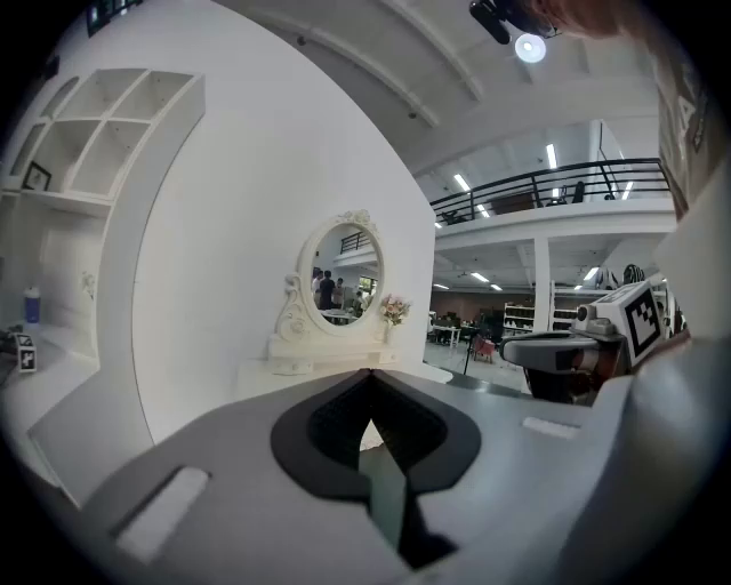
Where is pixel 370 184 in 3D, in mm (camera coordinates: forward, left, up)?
(1006, -15, 688)

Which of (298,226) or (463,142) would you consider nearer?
(298,226)

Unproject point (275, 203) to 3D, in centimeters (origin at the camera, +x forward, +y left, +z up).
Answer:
(69.3, 42.8, 40.5)

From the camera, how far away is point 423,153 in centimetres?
362.2

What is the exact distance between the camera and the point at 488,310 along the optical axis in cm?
530.6

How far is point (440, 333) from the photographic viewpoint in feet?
17.746

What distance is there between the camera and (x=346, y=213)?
85.2 cm

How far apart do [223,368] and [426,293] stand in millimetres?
1421

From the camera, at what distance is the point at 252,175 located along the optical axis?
617mm

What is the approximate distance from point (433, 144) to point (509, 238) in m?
3.107

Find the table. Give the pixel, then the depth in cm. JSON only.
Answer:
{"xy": [300, 368], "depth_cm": 65.7}

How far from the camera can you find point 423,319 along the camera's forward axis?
54.30 inches

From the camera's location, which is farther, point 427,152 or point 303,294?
point 427,152

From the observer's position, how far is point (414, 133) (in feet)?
10.488

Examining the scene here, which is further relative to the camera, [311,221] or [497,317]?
[497,317]

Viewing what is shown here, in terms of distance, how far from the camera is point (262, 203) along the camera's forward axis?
658mm

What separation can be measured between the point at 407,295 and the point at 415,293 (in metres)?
0.100

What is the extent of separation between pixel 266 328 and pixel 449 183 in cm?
566.1
